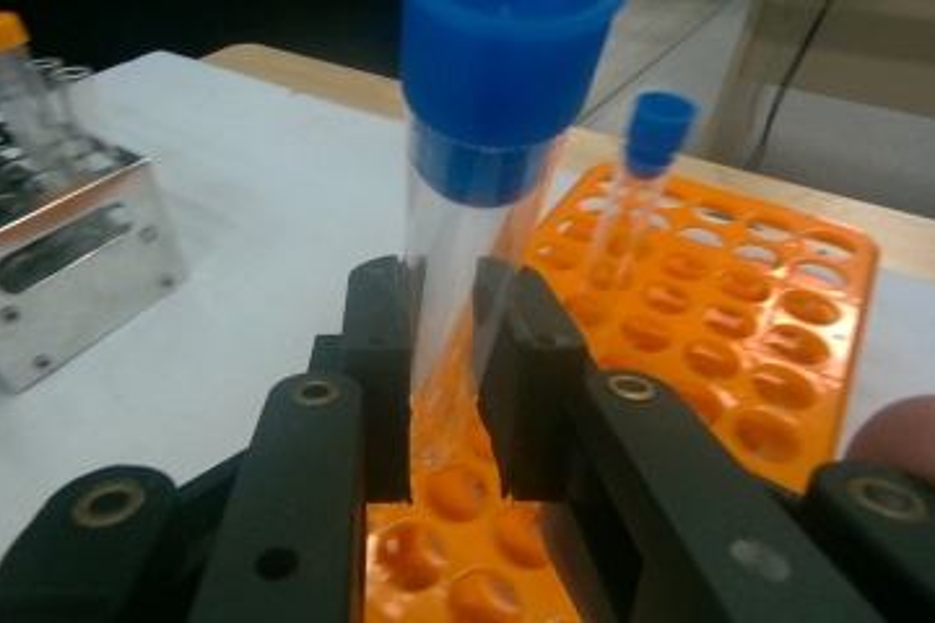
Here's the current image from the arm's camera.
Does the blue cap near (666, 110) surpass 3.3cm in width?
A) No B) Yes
A
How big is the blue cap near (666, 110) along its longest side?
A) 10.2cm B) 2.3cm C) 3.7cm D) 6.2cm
B
